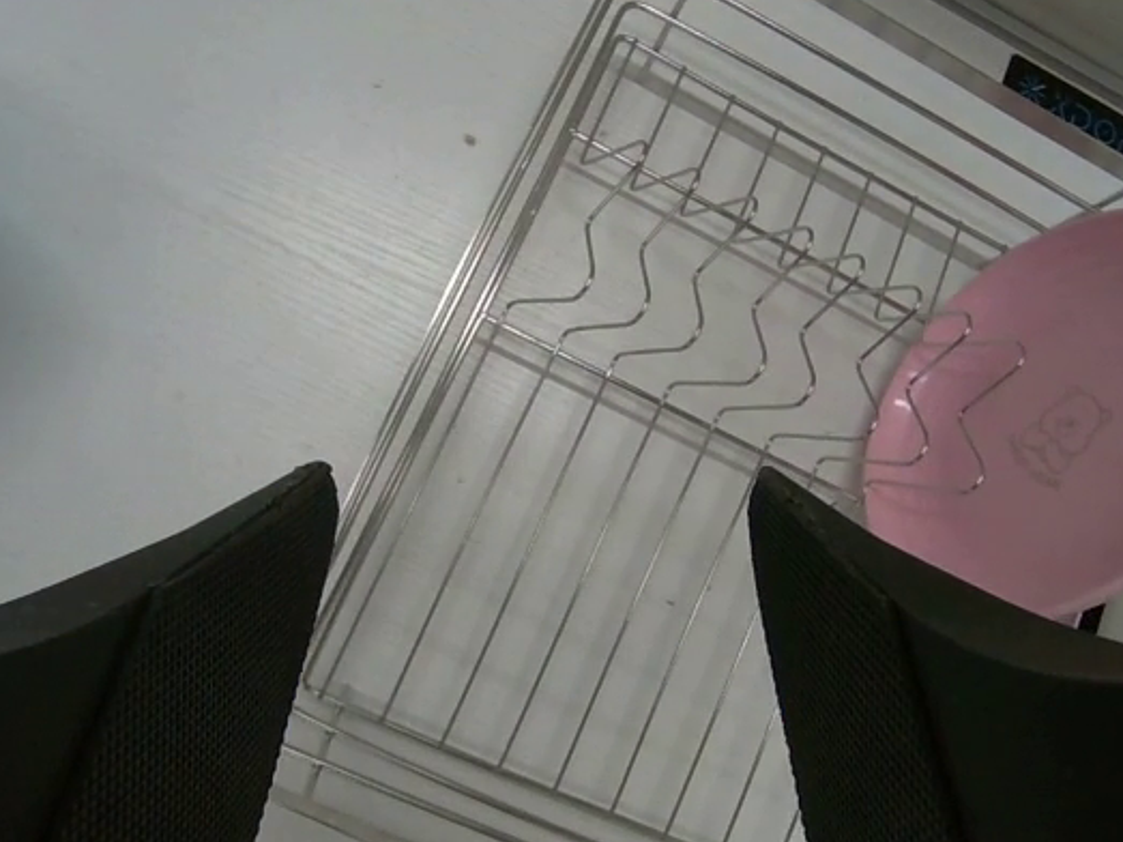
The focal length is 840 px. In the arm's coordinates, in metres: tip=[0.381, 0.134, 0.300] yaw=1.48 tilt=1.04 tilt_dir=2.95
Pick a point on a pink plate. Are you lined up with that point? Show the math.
Pink plate: at (1059, 475)
Going straight down, the gripper lands at: (462, 502)
Offset right in the image ~ 0.246 m
Offset up in the image ~ 0.013 m
Image right, in the arm's axes = (cos(yaw), sin(yaw)) = (cos(1.48), sin(1.48)) = (0.091, 0.996)
Image up, in the arm's axes = (-sin(yaw), cos(yaw)) = (-0.996, 0.091)
Move = offset right * image right + offset up * image up = 0.246 * (0.091, 0.996) + 0.013 * (-0.996, 0.091) = (0.009, 0.246) m
New position = tip + move = (0.381, 0.134) + (0.009, 0.246) = (0.390, 0.380) m
Length of the move = sqrt(0.009**2 + 0.246**2) = 0.246 m
Lined up (within 0.02 m)? 0.246 >= 0.02, so no
